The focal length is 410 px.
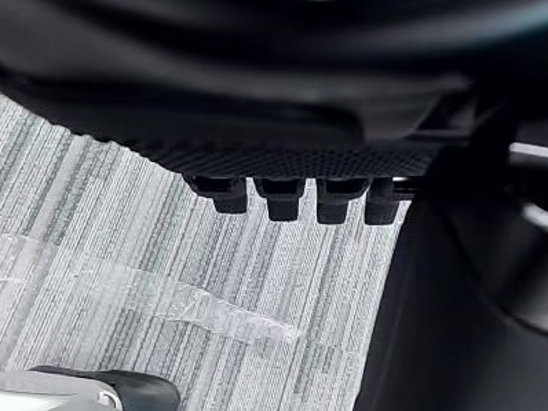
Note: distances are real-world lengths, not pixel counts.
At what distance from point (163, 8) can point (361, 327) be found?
2.134ft

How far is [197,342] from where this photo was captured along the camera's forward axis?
1.905 feet

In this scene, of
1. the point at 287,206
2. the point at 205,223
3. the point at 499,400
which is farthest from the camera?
the point at 205,223

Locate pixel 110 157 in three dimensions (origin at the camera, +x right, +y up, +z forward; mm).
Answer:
(-236, 67, 632)

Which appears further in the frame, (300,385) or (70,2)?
(300,385)

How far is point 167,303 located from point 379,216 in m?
0.52

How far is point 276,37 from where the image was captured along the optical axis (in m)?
0.04

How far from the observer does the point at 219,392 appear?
568 millimetres

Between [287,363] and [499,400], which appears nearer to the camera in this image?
[499,400]

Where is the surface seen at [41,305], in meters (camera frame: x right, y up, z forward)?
(-0.307, -0.135, 0.557)

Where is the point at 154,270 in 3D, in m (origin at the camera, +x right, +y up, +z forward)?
(-0.171, -0.095, 0.597)

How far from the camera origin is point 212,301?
60.1 cm

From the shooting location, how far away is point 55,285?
22.32 inches

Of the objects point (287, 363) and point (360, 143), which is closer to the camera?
point (360, 143)

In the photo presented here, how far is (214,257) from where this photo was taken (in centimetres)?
61.9

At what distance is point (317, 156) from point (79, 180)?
0.62 meters

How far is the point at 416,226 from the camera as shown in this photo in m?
0.05

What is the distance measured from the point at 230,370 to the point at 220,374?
0.01 metres

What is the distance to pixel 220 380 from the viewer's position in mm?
573

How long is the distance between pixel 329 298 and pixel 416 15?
0.63 metres

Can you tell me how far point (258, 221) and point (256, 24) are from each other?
1.993 feet

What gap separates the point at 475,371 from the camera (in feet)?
0.13

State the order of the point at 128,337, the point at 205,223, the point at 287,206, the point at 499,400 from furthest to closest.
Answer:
the point at 205,223 → the point at 128,337 → the point at 287,206 → the point at 499,400
